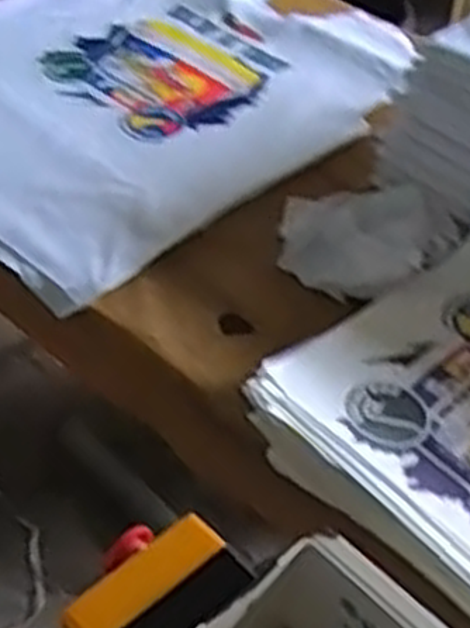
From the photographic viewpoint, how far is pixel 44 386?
1.819 m

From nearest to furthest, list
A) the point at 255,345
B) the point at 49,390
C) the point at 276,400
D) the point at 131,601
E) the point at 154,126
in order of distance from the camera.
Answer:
1. the point at 131,601
2. the point at 276,400
3. the point at 255,345
4. the point at 154,126
5. the point at 49,390

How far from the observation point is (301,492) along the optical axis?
0.931m

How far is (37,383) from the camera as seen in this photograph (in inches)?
72.02

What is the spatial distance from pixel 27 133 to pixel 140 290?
0.309 m

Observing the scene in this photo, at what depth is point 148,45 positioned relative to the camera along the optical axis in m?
1.412

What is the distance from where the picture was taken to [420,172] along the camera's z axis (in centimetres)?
119.4

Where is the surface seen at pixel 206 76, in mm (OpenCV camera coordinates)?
(-38, -317, 1379)

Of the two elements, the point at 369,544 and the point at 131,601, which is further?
the point at 369,544

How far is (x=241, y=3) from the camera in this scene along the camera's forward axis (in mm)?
1465

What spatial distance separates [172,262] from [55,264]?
0.400 feet

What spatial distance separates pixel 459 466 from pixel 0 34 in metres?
0.826

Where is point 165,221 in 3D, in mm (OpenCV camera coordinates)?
(-75, -100, 1130)

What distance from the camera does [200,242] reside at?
112.1cm

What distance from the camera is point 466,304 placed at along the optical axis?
41.27 inches

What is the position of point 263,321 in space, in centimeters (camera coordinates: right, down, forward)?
(2.8, 0.7, 105.4)

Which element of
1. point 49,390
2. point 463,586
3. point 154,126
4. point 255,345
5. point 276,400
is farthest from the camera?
point 49,390

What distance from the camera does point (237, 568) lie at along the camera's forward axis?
0.676 metres

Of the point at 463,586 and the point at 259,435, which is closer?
the point at 463,586

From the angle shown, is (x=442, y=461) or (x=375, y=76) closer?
(x=442, y=461)

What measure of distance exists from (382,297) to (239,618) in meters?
0.452

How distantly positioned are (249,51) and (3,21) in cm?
34.1

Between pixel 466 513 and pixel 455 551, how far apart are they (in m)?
0.036
